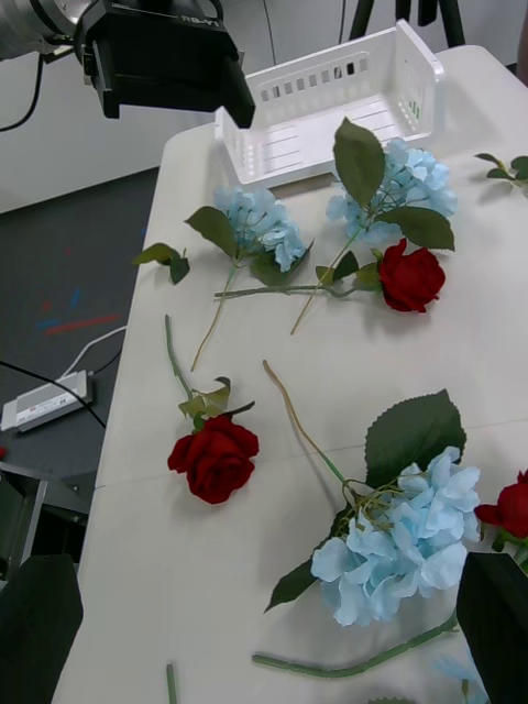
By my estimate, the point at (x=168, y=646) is 386 millimeters from the camera.
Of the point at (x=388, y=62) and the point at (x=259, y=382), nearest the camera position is the point at (x=259, y=382).
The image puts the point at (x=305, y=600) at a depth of 380 millimeters.
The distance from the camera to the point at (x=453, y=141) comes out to 732 millimeters.
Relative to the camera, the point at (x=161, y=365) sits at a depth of 600 millimeters.
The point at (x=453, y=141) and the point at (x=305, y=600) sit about 740 millimeters from each other.
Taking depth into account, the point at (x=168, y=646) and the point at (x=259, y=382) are 286 millimeters apart.
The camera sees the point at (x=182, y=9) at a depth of 325 millimeters.
